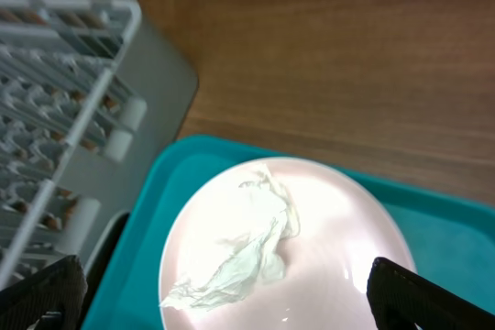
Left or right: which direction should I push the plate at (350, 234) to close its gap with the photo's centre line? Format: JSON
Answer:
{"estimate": "left"}
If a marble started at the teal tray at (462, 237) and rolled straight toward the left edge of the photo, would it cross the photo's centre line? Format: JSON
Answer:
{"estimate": "yes"}
